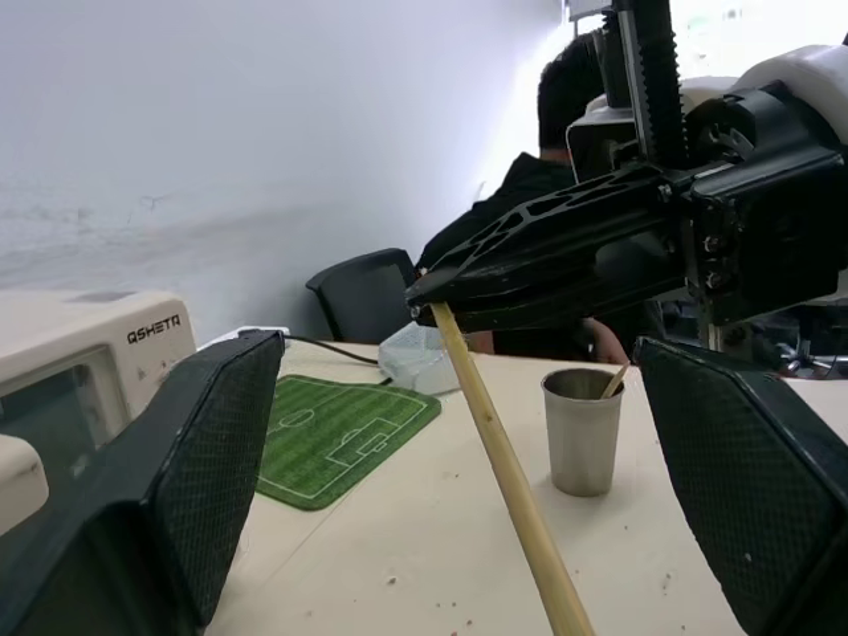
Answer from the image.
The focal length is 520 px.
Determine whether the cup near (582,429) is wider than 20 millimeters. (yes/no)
Yes.
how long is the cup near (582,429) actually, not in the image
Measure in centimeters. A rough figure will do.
Roughly 10 centimeters.
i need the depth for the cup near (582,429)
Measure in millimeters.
About 377 millimeters.
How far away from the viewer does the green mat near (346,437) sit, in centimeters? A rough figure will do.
Roughly 51 centimeters.
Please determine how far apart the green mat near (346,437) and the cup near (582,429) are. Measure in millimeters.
About 232 millimeters, straight-line.
